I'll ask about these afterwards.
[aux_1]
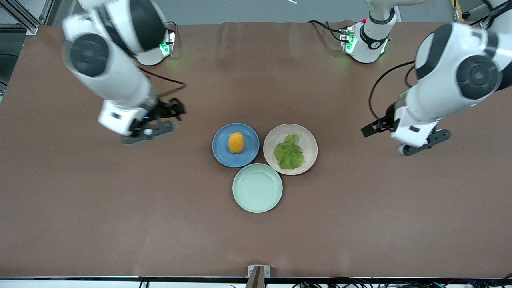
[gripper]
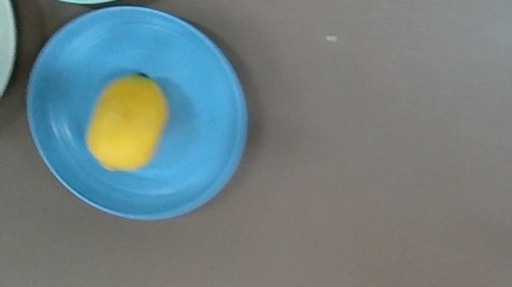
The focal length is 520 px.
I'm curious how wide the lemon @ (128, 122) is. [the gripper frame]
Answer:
About 2.2 in.
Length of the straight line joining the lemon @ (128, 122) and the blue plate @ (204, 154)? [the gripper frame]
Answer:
Roughly 3.3 in.
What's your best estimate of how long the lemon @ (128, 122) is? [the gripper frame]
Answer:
About 3.3 in, I think.
